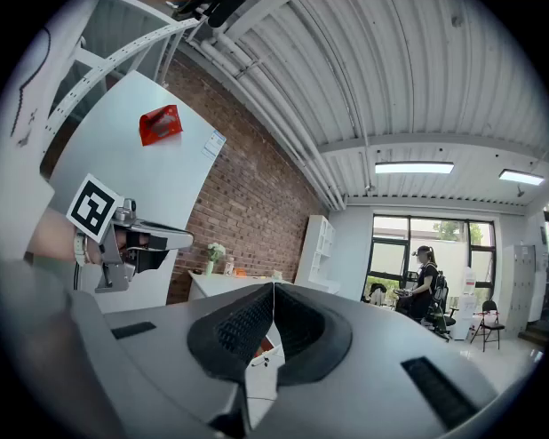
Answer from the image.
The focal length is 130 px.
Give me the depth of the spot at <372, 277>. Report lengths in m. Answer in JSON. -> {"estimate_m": 2.607}
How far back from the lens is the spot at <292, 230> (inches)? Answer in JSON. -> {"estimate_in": 84.9}
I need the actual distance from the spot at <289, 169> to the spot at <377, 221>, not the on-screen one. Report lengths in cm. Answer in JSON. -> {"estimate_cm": 273.9}
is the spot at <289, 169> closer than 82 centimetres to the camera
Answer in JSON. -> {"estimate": false}
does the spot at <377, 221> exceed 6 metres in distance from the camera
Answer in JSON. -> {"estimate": false}
